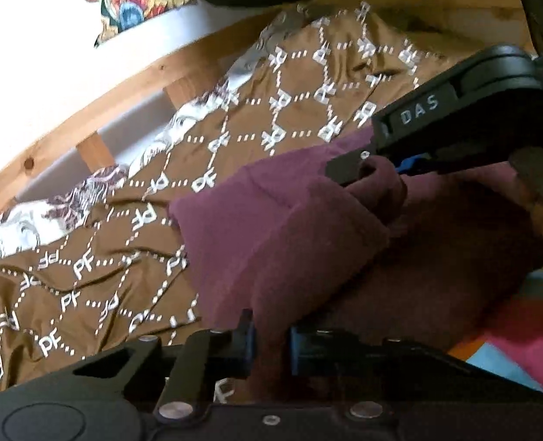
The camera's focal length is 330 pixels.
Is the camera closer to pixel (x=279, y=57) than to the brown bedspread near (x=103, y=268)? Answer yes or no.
No.
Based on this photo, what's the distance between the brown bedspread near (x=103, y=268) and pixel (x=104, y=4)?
0.507 m.
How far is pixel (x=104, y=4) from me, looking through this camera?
0.465 m.
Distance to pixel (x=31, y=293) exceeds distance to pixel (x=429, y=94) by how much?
0.213 m.
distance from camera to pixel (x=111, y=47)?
0.507 m.
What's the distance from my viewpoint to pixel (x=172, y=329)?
0.269 m.
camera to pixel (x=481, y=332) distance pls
0.156 m.
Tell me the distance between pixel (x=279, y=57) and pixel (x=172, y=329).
0.401 m.
